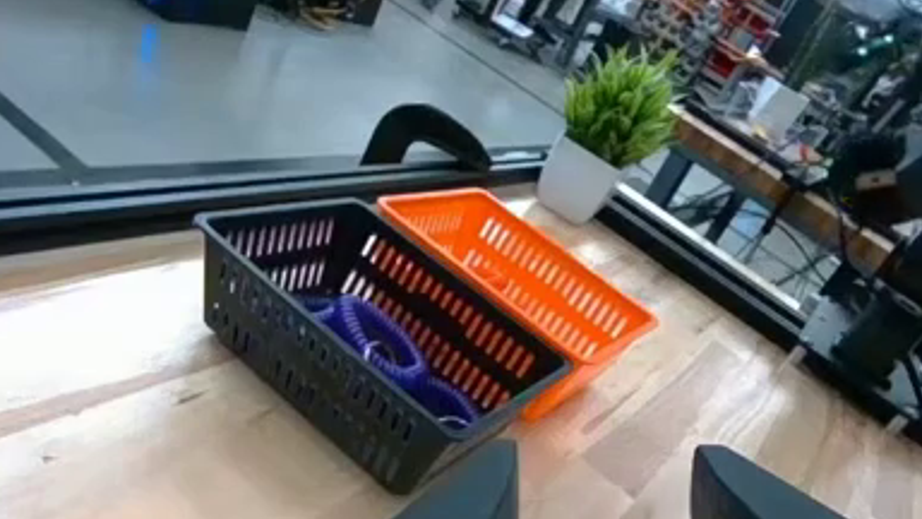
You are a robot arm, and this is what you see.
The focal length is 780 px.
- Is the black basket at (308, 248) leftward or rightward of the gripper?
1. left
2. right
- 1
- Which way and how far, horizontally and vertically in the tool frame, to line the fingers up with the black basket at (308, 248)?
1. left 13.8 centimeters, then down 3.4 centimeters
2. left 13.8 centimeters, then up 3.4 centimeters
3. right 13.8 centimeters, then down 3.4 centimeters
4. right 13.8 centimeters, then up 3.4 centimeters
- 1
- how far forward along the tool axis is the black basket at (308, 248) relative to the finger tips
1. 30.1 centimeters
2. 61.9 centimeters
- 1
